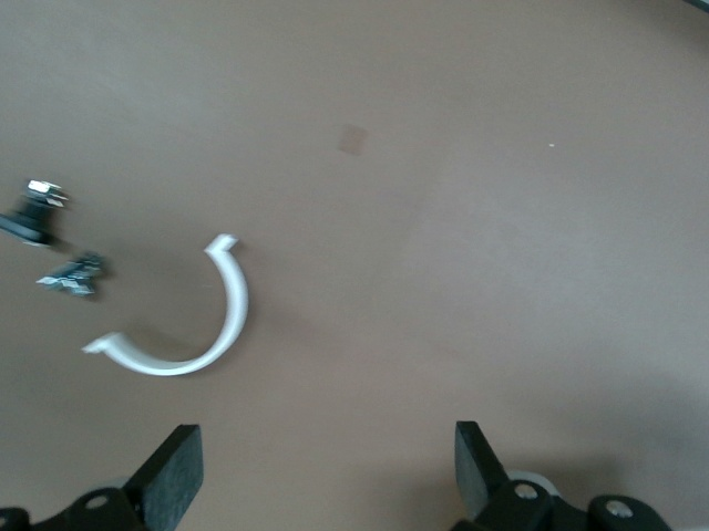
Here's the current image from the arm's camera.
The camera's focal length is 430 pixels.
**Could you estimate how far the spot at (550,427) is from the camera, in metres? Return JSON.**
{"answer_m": 0.491}

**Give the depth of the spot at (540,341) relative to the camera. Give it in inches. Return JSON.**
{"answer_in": 19.0}

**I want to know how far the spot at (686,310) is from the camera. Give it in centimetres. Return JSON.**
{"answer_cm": 47.9}

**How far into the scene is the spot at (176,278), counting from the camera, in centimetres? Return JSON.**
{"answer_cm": 47.2}

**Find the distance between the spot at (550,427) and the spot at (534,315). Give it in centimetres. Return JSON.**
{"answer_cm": 13.3}

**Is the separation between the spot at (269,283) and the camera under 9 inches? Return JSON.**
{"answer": false}

